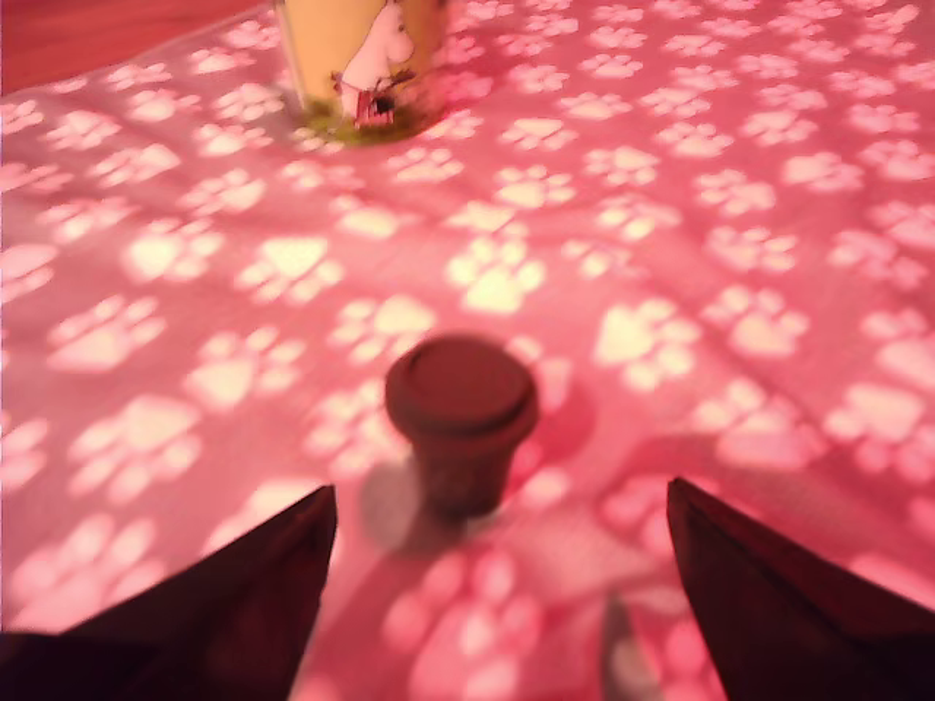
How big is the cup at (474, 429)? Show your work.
Actual span ≈ 4.1 cm
Endpoints: (435, 337), (502, 493)
Apparent span = √((502 - 435)² + (493 - 337)²) = 170 px
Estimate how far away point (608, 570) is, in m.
0.15
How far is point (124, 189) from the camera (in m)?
0.27
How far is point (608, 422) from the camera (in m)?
0.19
